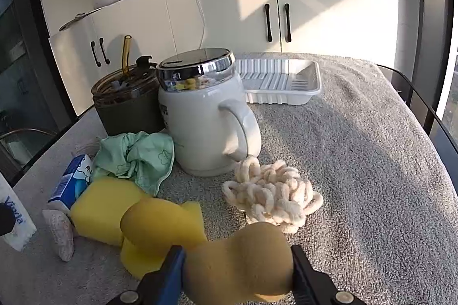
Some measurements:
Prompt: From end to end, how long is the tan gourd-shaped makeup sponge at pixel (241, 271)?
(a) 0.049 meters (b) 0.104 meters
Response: a

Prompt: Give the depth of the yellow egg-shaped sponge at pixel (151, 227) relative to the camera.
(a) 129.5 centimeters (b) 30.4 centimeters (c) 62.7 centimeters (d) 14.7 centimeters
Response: d

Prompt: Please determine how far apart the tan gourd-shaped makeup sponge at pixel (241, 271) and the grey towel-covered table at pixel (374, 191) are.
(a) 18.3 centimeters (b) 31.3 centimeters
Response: a

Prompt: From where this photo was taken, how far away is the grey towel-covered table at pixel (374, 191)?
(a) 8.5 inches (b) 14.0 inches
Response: a

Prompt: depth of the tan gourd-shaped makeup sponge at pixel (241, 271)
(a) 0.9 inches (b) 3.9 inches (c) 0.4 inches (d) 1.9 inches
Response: b

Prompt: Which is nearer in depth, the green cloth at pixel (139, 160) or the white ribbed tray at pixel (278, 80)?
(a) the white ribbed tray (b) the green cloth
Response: b

